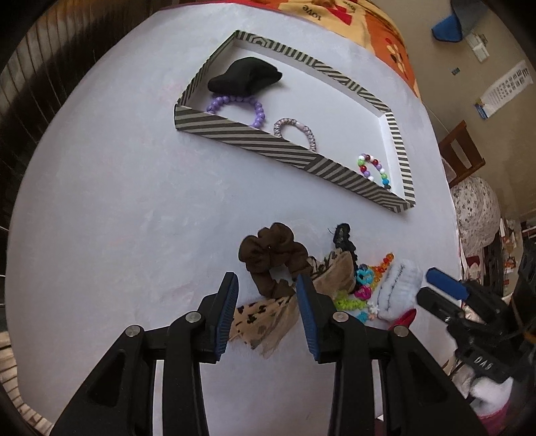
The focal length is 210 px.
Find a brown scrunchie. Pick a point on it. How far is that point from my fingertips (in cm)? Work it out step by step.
Where the fingertips would meet: pixel (267, 278), depth ~ 13.1 cm
Brown scrunchie: pixel (274, 249), depth ~ 14.8 cm
Forward = object depth - fingertip depth = 14.8 - 13.1 = 1.7 cm
Right of the fingertips ~ 0.5 cm
Down from the fingertips ~ -1.8 cm
Distance = sqrt(forward**2 + right**2 + down**2) = sqrt(1.7**2 + 0.5**2 + (-1.8)**2) = 2.5 cm
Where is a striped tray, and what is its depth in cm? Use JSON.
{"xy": [190, 120], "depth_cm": 16.6}
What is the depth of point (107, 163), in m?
0.146
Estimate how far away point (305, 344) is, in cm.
17.6
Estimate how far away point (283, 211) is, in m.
0.202
